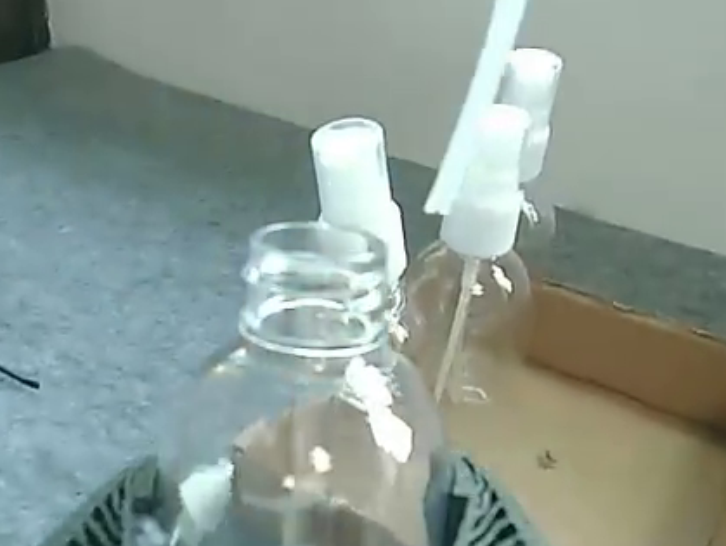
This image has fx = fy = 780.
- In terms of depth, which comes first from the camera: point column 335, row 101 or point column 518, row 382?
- Point column 518, row 382.
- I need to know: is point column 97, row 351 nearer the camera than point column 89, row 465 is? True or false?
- False.
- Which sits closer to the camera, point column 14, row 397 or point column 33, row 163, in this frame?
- Point column 14, row 397.
